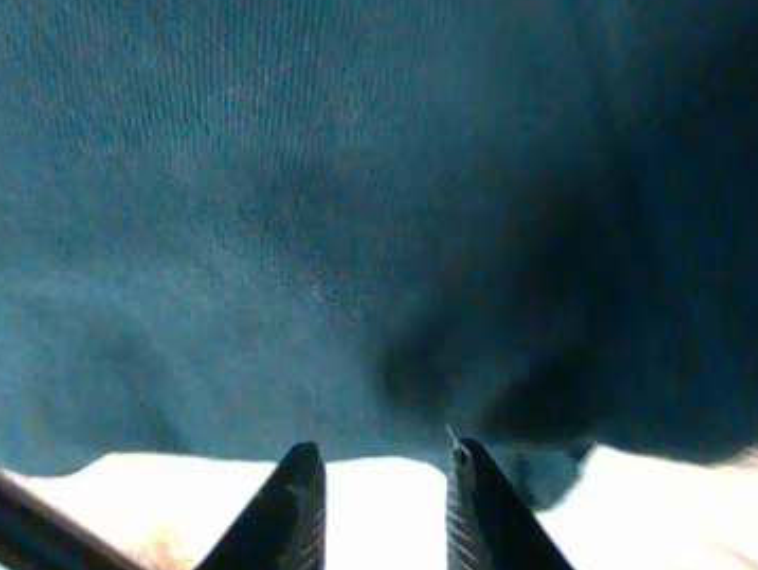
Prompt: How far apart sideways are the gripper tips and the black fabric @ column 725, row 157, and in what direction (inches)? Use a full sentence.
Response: The arm's lateral step to align the jaws with the black fabric @ column 725, row 157 is 2.2 inches right.

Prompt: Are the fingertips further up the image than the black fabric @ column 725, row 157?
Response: No.

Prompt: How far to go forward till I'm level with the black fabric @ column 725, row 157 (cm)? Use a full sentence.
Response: In the gripper's forward direction, the gap from the tips to the black fabric @ column 725, row 157 measures 3.6 centimeters.

